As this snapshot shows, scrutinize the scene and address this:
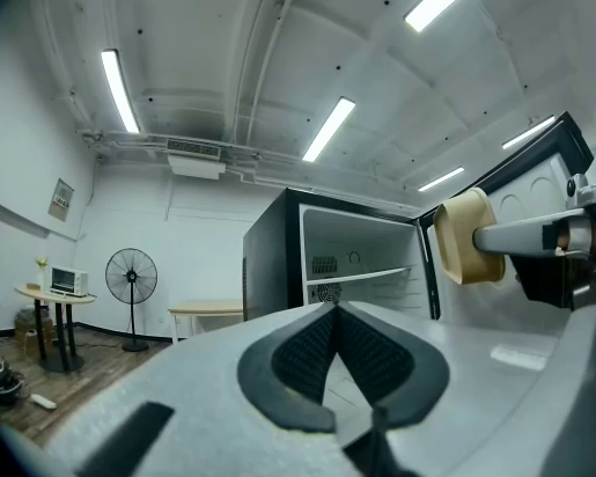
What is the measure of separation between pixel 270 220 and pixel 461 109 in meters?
4.026

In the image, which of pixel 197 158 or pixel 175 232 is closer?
pixel 197 158

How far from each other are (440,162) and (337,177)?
9.344 ft

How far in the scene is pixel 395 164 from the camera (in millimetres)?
3779

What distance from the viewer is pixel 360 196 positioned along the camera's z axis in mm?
3586

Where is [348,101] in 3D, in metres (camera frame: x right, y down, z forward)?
(0.481, -1.415, 1.425)

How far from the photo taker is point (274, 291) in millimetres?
262

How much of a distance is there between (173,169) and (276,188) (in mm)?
1937

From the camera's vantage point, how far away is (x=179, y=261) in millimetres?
2743

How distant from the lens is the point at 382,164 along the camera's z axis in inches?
150.17

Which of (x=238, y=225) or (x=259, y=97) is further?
(x=238, y=225)

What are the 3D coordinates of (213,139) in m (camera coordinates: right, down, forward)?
(-1.560, -1.704, 2.741)

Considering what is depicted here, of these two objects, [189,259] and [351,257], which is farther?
[189,259]

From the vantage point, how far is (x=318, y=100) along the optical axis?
85.01 inches

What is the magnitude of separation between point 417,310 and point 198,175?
11.233ft

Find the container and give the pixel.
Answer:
(464, 239)

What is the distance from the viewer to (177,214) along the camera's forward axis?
2.820 meters

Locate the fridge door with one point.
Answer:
(534, 174)

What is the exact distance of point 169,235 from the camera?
273.0 cm
